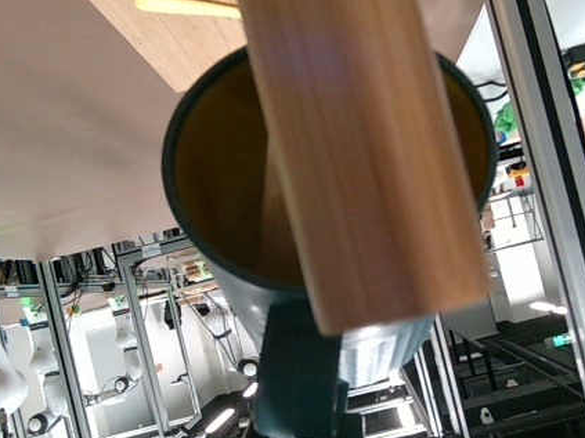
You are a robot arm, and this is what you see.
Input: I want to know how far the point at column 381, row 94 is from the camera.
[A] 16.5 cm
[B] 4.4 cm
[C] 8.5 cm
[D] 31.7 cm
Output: C
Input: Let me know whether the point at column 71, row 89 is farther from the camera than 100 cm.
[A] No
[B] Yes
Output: A
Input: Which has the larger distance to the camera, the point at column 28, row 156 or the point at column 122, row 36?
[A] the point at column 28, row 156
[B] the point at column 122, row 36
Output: A
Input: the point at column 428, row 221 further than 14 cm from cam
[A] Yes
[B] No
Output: B
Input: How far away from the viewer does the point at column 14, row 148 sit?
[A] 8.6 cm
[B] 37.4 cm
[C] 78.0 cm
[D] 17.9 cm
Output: C
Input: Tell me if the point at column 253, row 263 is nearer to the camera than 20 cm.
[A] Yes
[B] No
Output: A
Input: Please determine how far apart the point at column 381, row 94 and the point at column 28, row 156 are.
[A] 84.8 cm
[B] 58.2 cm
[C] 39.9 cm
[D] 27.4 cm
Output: A
